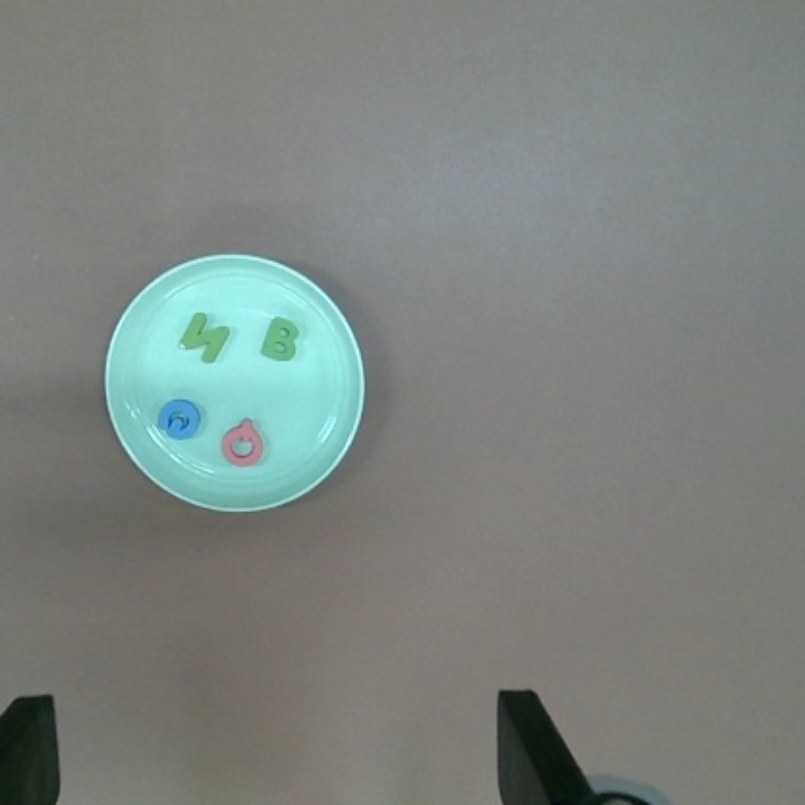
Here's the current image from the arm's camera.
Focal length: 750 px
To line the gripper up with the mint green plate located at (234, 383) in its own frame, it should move 5.8 centimeters left and 4.9 centimeters up.
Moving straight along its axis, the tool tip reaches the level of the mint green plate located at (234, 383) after 43.7 centimeters.
